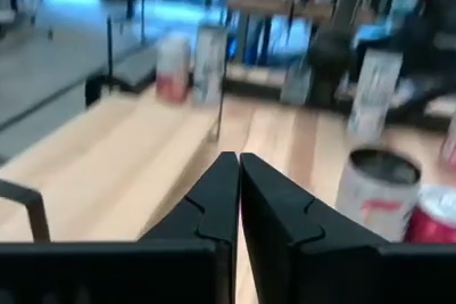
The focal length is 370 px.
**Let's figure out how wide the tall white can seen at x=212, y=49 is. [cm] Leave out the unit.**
5.6

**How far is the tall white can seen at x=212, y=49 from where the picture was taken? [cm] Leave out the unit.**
68.3

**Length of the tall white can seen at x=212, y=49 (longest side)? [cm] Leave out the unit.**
15.2

